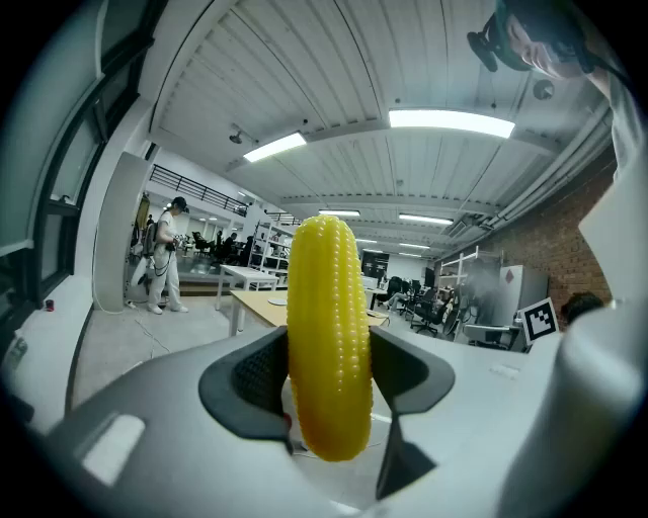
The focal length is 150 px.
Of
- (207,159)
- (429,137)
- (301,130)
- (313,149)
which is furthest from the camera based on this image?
(207,159)

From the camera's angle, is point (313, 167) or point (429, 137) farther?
point (313, 167)

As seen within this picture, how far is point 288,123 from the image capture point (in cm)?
170.7

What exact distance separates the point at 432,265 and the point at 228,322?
22.147 ft

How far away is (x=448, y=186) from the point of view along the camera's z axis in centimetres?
223.0

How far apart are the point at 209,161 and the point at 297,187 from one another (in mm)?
2271

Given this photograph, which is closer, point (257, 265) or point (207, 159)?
point (207, 159)

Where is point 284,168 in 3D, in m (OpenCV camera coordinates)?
(-0.902, -1.801, 2.906)

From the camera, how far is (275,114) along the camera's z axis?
1552 mm

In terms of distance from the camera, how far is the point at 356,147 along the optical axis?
1995 mm

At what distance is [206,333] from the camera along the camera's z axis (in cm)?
148.9

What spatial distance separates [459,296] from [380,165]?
263.6 centimetres

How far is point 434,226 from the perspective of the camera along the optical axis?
4.128 meters

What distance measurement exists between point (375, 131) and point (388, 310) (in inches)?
187.33

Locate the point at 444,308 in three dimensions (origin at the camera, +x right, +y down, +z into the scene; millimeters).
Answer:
(2520, 1160, 2695)

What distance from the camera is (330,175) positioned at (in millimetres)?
2914

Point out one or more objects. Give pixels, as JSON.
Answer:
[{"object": "cob", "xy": [327, 334]}]

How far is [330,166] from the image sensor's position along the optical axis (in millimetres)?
2615
